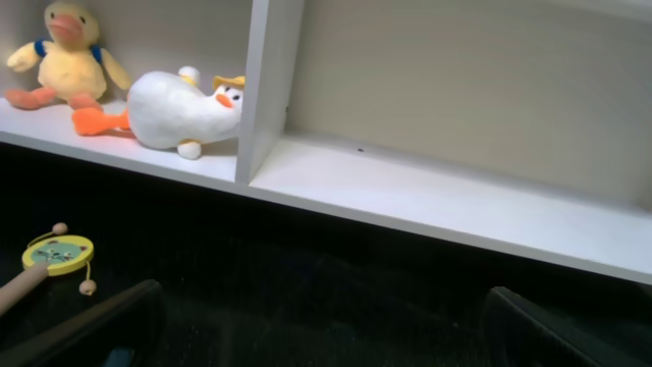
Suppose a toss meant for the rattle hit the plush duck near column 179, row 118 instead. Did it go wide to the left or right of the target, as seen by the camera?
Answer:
Right
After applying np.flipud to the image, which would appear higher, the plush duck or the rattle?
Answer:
The rattle
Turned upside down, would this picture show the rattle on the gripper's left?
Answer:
No
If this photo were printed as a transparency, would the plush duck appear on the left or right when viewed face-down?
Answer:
Right
